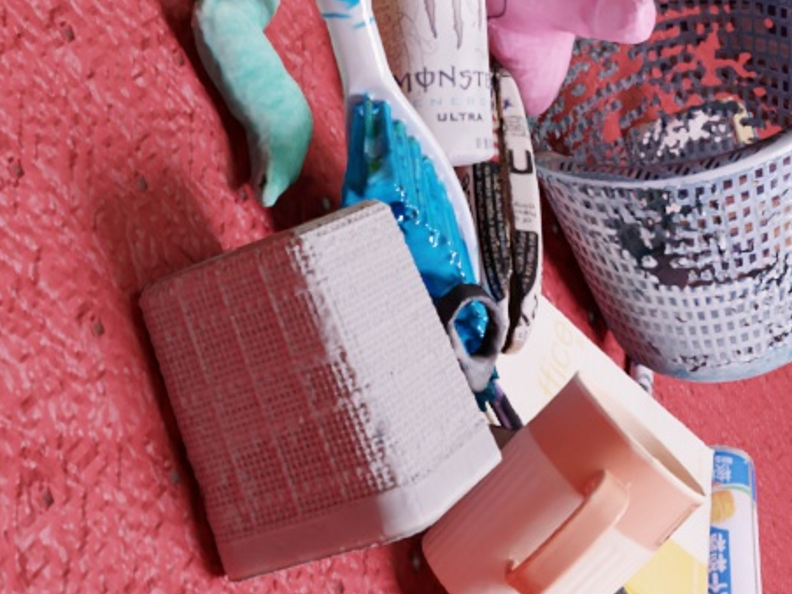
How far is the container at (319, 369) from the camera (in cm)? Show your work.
Endpoints: (270, 236), (384, 545)
Physical size: about 12.4 cm
Size in pixels = sqrt((384 - 270)^2 + (545 - 236)^2) = 329 px
Focal length: about 1610 px
Depth = focal length * physical size / size in pixels = 1610 * 12.4 / 329 = 60.7 cm
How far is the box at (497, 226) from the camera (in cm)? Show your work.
Endpoints: (492, 80), (528, 333)
Physical size: about 13.3 cm
Size in pixels = sqrt((528 - 492)^2 + (333 - 80)^2) = 256 px
Depth = focal length * physical size / size in pixels = 1610 * 13.3 / 256 = 83.6 cm
